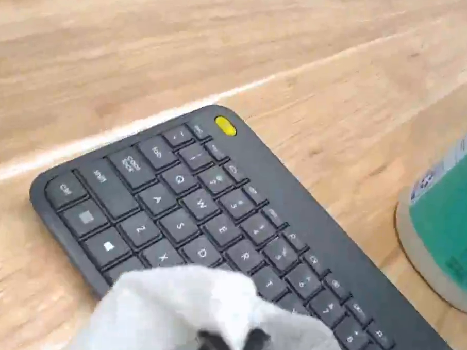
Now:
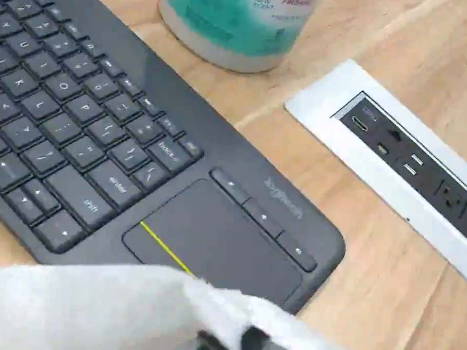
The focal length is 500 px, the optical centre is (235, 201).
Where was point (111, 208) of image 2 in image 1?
out of view
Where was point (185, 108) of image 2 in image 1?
out of view
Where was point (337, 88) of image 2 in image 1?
out of view
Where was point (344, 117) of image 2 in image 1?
out of view
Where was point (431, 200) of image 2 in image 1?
out of view
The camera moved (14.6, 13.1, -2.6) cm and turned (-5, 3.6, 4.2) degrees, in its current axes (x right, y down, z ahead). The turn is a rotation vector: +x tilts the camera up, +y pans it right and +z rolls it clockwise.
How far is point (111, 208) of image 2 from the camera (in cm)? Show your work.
Same point in image 1: out of view, so can't triangulate
Estimated depth ≈ 23.7 cm
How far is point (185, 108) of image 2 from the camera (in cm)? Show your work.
Same point in image 1: out of view, so can't triangulate
Estimated depth ≈ 29.2 cm
